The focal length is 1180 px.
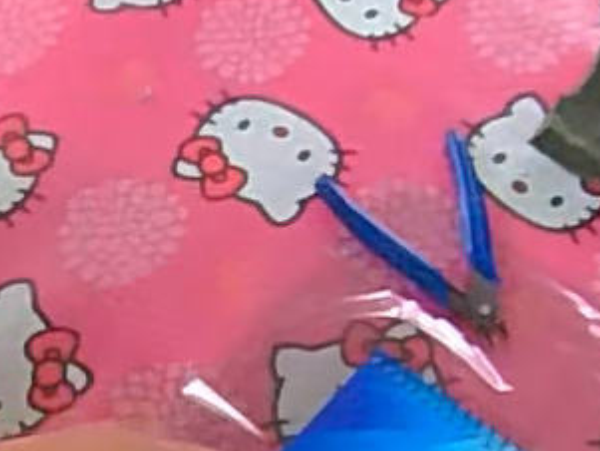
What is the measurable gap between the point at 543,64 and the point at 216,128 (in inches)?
7.36

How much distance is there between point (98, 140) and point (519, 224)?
22.7cm

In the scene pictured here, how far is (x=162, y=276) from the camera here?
59.3 centimetres

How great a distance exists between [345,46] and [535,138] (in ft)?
0.402

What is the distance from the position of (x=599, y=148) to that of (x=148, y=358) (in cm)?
25.8

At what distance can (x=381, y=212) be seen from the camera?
2.052 ft

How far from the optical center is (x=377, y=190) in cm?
63.2

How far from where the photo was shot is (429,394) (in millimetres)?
506

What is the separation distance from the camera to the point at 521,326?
1.948ft

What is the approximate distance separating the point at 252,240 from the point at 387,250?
6.9 centimetres

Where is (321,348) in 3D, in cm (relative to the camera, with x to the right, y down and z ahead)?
(1.0, 6.0, 57.9)

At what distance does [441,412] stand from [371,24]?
0.907ft

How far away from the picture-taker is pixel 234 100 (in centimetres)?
66.0

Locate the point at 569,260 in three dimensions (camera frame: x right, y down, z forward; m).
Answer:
(0.136, 0.019, 0.617)

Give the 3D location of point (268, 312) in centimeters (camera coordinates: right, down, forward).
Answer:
(-1.6, 4.3, 58.6)

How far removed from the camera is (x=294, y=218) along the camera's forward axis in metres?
0.620

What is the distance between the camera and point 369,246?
61.2 cm

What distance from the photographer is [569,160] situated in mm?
633
